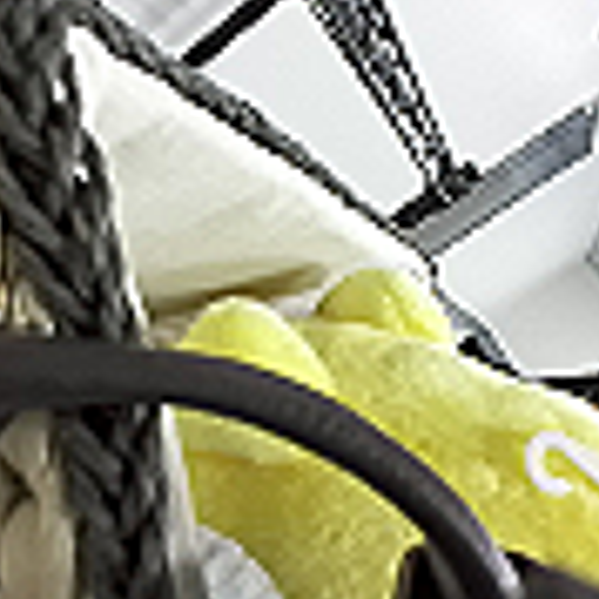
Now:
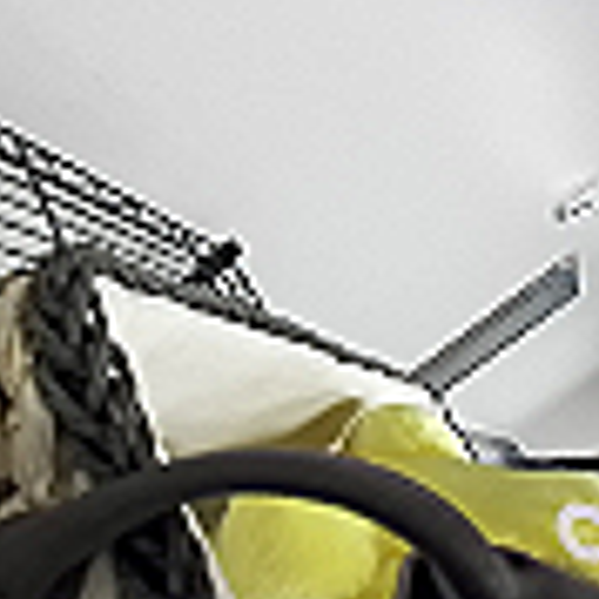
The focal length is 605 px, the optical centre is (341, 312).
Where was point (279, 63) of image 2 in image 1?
out of view
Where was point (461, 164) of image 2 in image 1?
out of view
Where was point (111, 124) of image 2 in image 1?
out of view
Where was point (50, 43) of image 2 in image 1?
out of view
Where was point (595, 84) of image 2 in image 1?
out of view
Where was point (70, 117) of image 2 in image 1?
out of view
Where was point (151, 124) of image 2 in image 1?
out of view
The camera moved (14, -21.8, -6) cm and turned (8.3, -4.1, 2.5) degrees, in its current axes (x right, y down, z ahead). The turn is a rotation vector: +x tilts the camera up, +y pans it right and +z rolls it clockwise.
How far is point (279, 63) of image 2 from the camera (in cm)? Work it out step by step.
In image 1: out of view, so can't triangulate
Estimated depth ≈ 67.4 cm
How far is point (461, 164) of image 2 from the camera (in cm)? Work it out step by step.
In image 1: out of view, so can't triangulate
Estimated depth ≈ 103.6 cm
